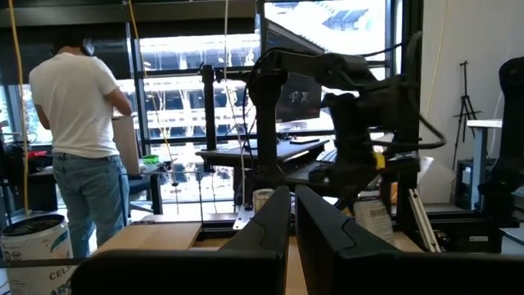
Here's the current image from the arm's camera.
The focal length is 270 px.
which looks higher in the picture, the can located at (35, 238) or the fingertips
the fingertips

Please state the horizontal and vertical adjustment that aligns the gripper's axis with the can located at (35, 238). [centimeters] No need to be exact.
left 25 and down 13

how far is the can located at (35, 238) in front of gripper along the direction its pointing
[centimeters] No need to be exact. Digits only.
13

